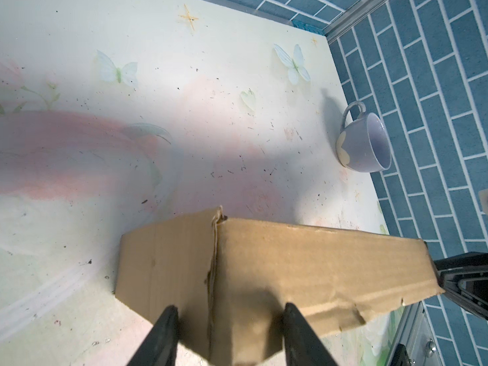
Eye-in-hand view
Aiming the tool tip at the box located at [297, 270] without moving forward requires 3.5 cm right and 0.5 cm up.
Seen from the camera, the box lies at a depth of 10.8 cm.
